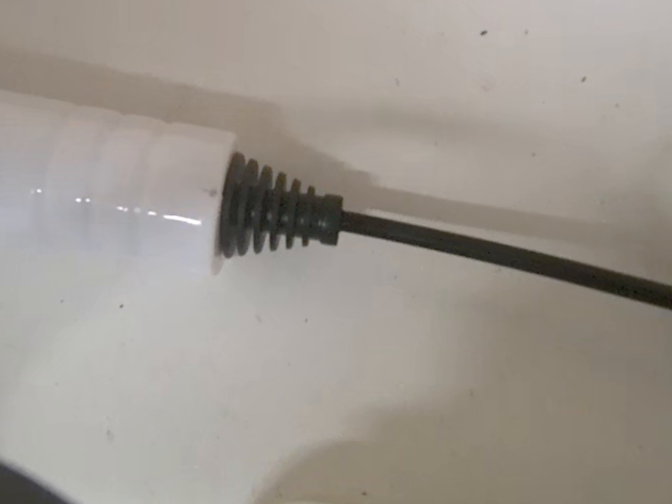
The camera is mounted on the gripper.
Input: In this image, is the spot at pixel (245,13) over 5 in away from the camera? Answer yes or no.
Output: Yes
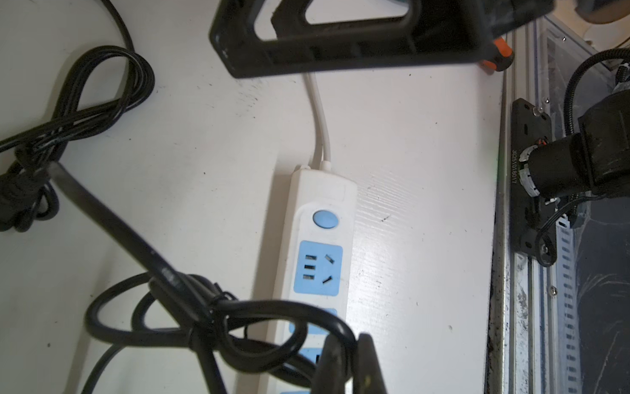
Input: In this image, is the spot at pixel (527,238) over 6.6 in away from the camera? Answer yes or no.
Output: Yes
